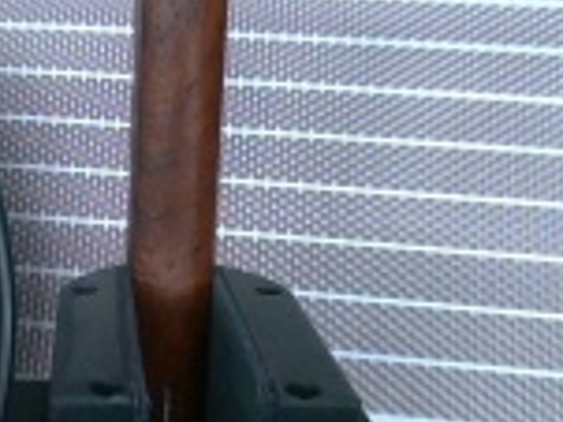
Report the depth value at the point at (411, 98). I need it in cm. Roughly 20.3cm from the viewpoint.
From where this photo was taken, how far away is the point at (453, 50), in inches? About 8.2in.
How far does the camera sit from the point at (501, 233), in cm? Around 19.4cm.
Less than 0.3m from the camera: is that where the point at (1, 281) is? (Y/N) Y.
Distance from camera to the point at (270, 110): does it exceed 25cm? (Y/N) N.
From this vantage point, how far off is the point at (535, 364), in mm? Around 185mm.
